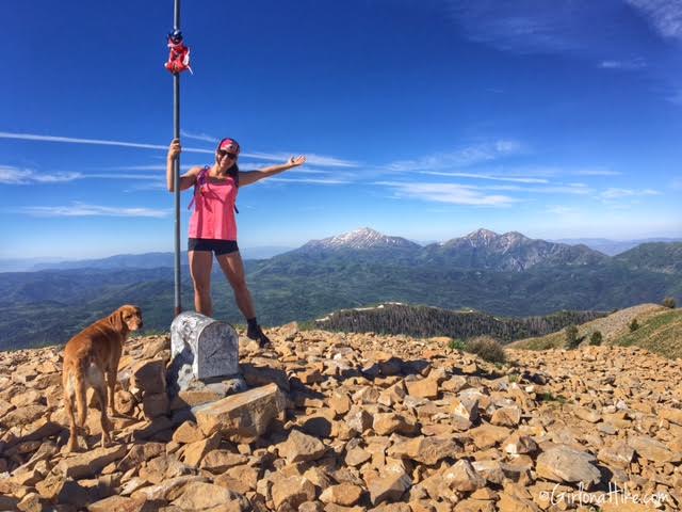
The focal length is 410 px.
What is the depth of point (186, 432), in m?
4.832
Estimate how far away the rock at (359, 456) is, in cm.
478.1
